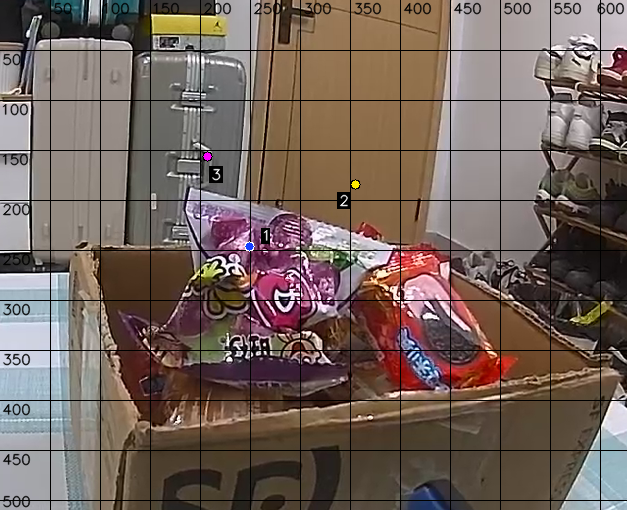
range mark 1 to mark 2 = 93.9 inches
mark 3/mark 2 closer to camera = mark 3
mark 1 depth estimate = 8.6 inches
